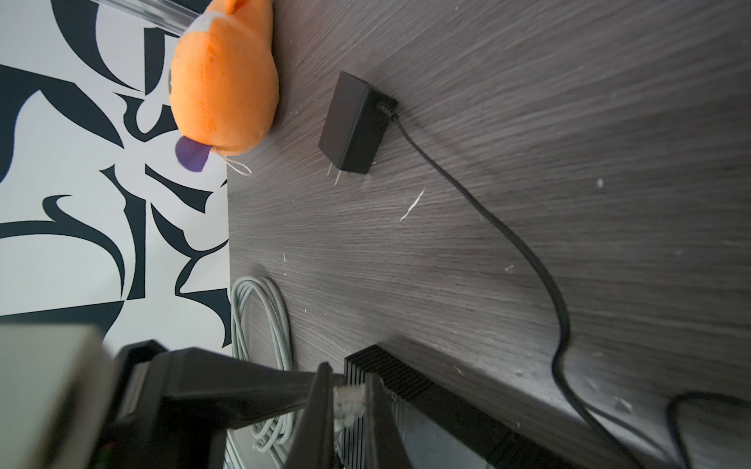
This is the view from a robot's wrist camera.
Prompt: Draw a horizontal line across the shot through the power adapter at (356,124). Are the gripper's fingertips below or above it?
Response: Below

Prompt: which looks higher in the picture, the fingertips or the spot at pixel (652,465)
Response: The fingertips

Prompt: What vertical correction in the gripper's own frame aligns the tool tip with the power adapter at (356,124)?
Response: Up 7.3cm

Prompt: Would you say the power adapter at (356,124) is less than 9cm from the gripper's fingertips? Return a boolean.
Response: False

